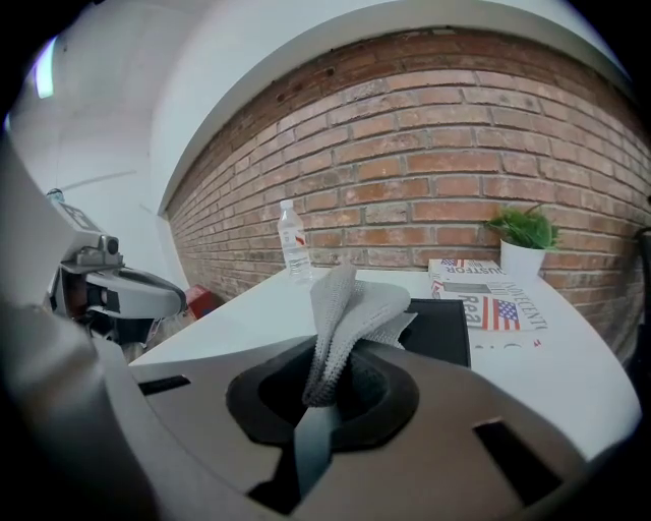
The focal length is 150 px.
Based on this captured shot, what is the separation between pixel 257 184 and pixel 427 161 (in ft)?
1.907

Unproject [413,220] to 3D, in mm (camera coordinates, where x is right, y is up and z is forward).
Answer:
(218, 97, 351)

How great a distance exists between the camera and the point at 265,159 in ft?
1.626

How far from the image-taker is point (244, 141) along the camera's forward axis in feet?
1.692

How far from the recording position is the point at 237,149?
547 millimetres

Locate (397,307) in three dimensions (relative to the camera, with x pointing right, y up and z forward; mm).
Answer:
(49, -34, 99)

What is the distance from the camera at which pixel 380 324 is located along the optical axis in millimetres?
89

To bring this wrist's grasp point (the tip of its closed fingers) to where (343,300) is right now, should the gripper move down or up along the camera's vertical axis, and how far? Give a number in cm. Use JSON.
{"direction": "up", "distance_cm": 2.4}

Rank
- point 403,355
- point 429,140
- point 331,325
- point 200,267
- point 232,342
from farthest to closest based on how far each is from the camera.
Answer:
1. point 200,267
2. point 429,140
3. point 232,342
4. point 331,325
5. point 403,355

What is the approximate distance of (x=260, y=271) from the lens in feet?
2.343

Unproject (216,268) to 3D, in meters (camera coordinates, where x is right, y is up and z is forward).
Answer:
(-0.818, -0.070, 0.991)

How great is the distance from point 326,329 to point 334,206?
15.77 inches

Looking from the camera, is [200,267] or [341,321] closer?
[341,321]

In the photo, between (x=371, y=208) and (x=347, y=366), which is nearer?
(x=347, y=366)

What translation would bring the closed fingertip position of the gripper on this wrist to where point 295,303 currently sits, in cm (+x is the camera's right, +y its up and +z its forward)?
(-6.5, -5.0, 23.2)

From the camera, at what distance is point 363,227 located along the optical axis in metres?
0.418

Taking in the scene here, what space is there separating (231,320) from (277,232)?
0.370 m

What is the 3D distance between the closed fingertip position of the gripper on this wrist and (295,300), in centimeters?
25.8

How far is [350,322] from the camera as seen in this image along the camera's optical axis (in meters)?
0.092

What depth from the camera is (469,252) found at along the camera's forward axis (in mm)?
305

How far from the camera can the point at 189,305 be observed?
879mm

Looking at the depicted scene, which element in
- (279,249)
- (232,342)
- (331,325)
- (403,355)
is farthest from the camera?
(279,249)

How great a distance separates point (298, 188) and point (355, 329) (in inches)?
19.19

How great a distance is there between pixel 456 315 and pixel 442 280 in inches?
7.90

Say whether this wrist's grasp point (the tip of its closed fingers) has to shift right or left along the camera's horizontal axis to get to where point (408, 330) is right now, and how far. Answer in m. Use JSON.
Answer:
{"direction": "right", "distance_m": 0.072}

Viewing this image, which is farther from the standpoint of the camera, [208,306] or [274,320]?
[208,306]

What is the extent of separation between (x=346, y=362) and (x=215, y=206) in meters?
1.020
